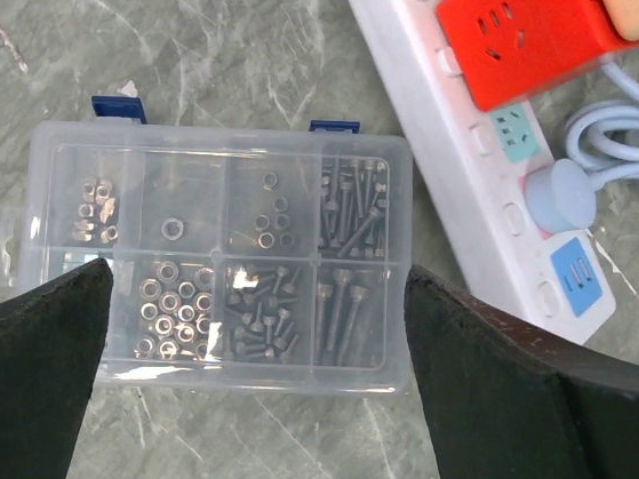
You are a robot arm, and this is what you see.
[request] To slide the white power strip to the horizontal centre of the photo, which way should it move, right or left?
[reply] Left.
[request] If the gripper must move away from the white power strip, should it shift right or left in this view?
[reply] Left.
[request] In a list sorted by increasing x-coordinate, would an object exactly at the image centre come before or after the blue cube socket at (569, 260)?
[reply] Before.
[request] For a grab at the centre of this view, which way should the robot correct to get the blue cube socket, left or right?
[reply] Right.
